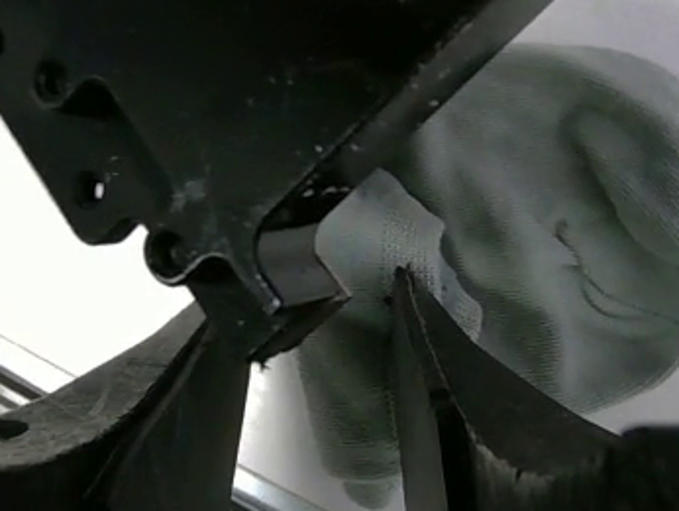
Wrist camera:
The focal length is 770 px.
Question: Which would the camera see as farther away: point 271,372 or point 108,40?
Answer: point 271,372

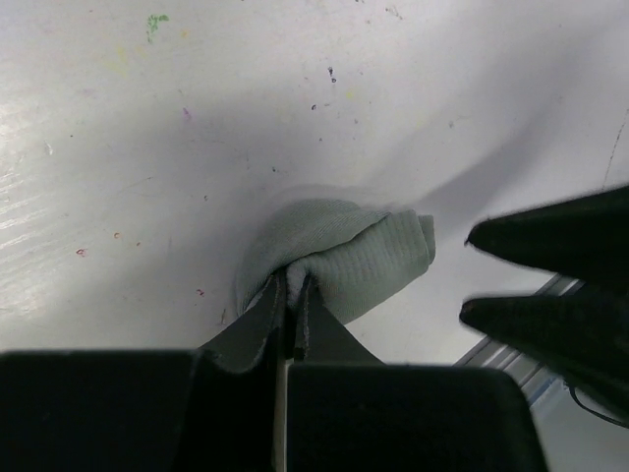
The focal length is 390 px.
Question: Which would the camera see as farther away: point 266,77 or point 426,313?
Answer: point 426,313

